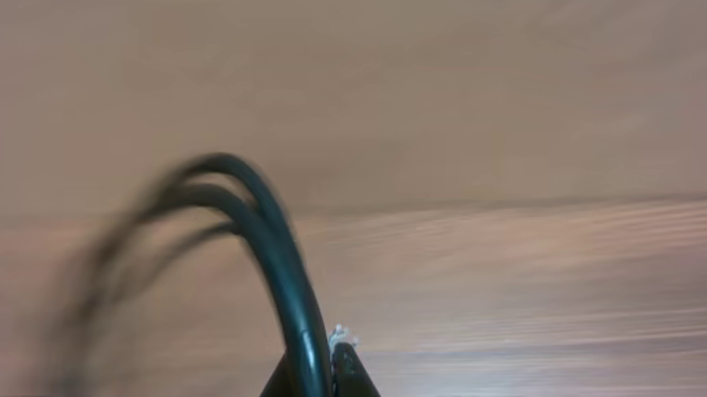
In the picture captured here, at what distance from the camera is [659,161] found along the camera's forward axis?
18.63 inches

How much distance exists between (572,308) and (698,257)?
0.15 m

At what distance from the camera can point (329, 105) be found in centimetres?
40.4

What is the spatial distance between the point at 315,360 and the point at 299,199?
422 millimetres

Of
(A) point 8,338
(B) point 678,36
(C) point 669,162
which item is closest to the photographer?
(B) point 678,36

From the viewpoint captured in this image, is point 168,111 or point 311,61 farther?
point 168,111

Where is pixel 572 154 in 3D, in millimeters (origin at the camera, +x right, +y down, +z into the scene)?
(220, -44, 460)

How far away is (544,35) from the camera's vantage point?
0.36 meters

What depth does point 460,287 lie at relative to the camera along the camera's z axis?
0.44 m

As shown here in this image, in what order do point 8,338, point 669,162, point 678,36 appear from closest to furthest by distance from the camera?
point 678,36 → point 8,338 → point 669,162

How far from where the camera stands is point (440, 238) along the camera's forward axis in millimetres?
479

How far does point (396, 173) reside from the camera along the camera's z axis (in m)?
0.47

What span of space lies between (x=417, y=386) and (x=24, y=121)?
16.95 inches

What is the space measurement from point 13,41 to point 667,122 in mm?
579

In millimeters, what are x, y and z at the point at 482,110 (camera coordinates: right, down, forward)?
(117, -80, 415)

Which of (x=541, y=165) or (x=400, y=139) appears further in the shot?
(x=541, y=165)

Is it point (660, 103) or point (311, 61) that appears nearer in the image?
point (311, 61)

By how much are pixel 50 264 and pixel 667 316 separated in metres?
0.62

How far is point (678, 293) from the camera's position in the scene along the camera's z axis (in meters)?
0.43

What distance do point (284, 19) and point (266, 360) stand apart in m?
0.29

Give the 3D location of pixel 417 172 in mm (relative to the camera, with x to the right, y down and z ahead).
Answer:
(66, -27, 471)

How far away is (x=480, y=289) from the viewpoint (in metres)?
0.44

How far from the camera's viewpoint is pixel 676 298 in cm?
42.8
